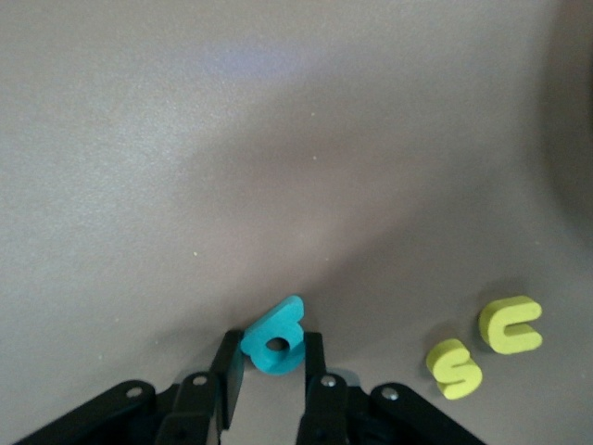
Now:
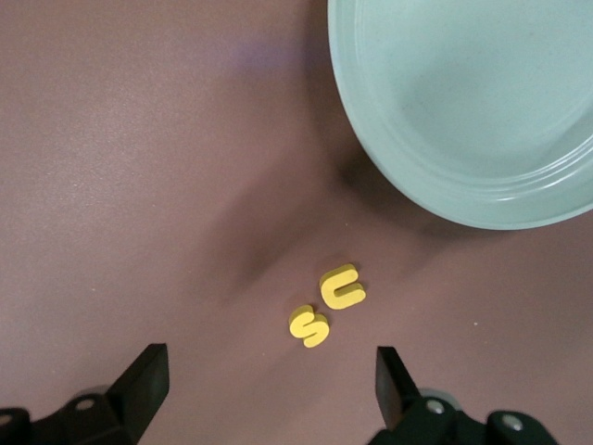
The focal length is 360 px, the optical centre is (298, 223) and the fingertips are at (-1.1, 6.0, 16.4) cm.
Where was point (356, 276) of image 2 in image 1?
[539, 313]
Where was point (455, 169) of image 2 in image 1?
out of view
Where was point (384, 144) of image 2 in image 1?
out of view
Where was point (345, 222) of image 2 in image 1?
[536, 239]
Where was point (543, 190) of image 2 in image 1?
out of view
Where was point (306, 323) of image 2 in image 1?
[456, 363]
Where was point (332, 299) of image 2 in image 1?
[499, 337]
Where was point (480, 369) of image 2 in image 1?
out of view
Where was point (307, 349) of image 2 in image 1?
[446, 400]
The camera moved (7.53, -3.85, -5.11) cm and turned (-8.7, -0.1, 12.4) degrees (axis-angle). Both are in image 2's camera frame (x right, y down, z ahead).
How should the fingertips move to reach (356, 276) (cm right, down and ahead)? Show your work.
Same point in image 1: (539, 313)
Lens distortion: small
With the camera's turn undone = (539, 313) rotated by (8.7, 0.1, -12.4) degrees = (544, 205)
Disparity in x = 544 - 356 = 188 px
Pixels from centre = 544 - 298 = 246 px
Depth = (focal length · move right - pixels from centre · move ahead) / disparity = (360 · 7.53 - 246 · (-5.11)) / 188 = (2710.8 - (-1257.06)) / 188 = 3967.86 / 188 = 21.1 cm
Right of the camera = (x - centre x) · depth / focal length = (356 - 298) · 21.1 / 360 = 3.4 cm
Down from the camera = (y - centre y) · depth / focal length = (276 - 223) · 21.1 / 360 = 3.1 cm
Offset = (right, down, depth) - fingertips = (3.4, 3.1, 21.1) - (-1.1, 6.0, 16.4) = (4.5, -2.9, 4.7) cm
Would the fingertips close on that exact spot? no
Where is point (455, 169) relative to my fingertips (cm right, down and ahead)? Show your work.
Same point in image 1: out of view, so can't triangulate
Depth by eye ≈ 19.2 cm
Right of the camera = (x - centre x) · depth / focal length = (455 - 298) · 19.2 / 360 = 8.4 cm
Down from the camera = (y - centre y) · depth / focal length = (169 - 223) · 19.2 / 360 = -2.9 cm
Offset = (right, down, depth) - fingertips = (8.4, -2.9, 19.2) - (-1.1, 6.0, 16.4) = (9.5, -8.9, 2.8) cm
Would the fingertips close on that exact spot? no
